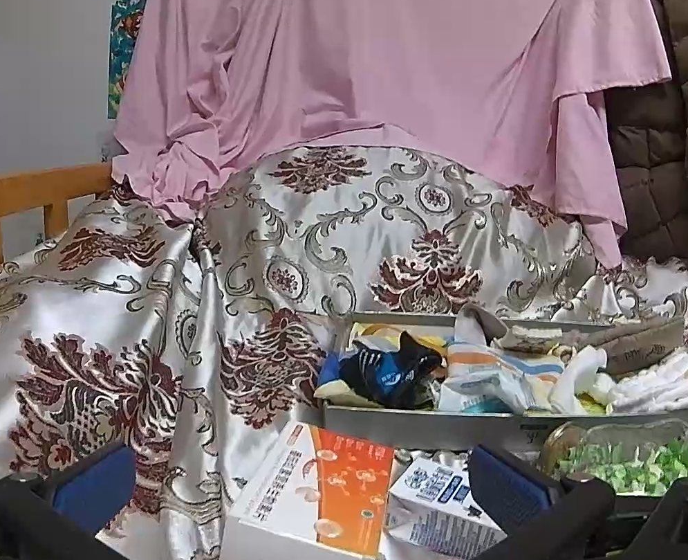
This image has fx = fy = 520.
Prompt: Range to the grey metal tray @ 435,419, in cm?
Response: Approximately 38.6 centimetres.

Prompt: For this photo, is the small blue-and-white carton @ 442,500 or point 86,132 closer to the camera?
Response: The small blue-and-white carton @ 442,500 is closest.

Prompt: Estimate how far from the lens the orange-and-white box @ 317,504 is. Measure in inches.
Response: The orange-and-white box @ 317,504 sits about 10.0 inches away.

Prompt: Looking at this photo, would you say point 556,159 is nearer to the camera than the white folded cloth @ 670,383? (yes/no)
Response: No

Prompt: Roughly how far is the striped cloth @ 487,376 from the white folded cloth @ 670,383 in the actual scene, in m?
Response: That's roughly 0.183 metres.

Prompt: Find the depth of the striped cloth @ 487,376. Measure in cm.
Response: The striped cloth @ 487,376 sits about 39.2 centimetres away.

